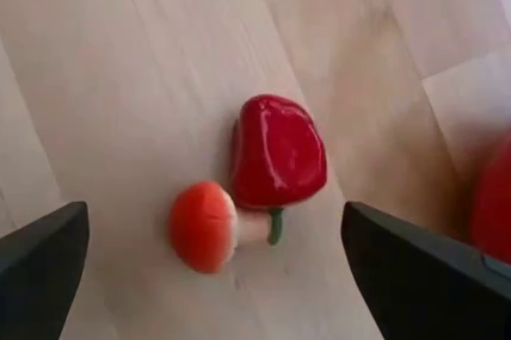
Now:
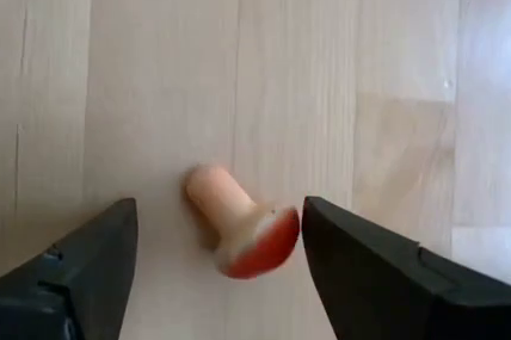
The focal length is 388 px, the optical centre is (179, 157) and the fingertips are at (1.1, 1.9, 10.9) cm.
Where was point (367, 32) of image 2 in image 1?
out of view
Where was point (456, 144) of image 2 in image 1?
[391, 3]
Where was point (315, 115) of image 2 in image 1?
[235, 38]
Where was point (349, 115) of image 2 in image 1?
[268, 25]
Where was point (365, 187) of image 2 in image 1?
[313, 81]
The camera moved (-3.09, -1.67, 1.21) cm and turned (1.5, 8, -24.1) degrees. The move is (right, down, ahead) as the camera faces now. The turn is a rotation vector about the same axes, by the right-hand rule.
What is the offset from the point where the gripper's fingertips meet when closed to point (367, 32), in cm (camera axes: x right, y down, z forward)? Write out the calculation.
In image 1: out of view, so can't triangulate
Depth by eye ≈ 14.3 cm
Right of the camera = (x − centre x) × depth / focal length = (367 − 179) × 14.3 / 388 = 6.9 cm
Down from the camera = (y − centre y) × depth / focal length = (32 − 157) × 14.3 / 388 = -4.6 cm
Offset = (right, down, depth) − fingertips = (6.9, -4.6, 14.3) − (1.1, 1.9, 10.9) = (5.8, -6.5, 3.4) cm
Is that point where the fingertips would close? no
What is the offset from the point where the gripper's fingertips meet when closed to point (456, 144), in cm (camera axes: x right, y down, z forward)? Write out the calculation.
In image 1: (391, 3)
Lens distortion: small
Corrected for the turn = (391, 3) rotated by (-1.5, -8, 24.1) degrees = (363, 106)
Shift in x = 363 − 456 = -93 px
Pixels from centre = 363 − 179 = 184 px
Depth = (focal length × move right − pixels from centre × move ahead) / shift = (388 × (-3.09) − 184 × 1.21) / (-93) = (-1198.92 − 222.64) / (-93) = -1421.56 / (-93) = 15.3 cm
Right of the camera ≈ 11.1 cm
Down from the camera ≈ -0.5 cm
Offset = (right, down, depth) − fingertips = (11.1, -0.5, 15.3) − (1.1, 1.9, 10.9) = (10.0, -2.4, 4.4) cm
Is that point where the fingertips would close? no
